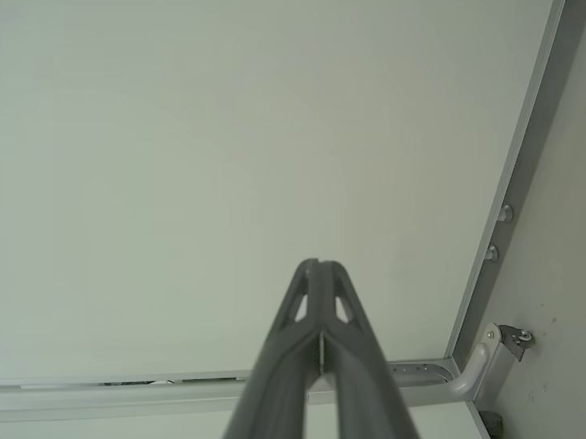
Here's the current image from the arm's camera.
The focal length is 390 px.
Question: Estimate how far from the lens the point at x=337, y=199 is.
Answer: 71.5 cm

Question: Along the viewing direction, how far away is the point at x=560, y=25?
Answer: 61.4 cm

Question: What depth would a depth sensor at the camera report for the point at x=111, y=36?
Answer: 57.3 cm

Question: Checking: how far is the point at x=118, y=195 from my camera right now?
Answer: 68.3 cm

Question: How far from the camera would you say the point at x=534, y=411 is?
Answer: 70.8 cm

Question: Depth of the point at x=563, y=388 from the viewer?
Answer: 63.8 cm

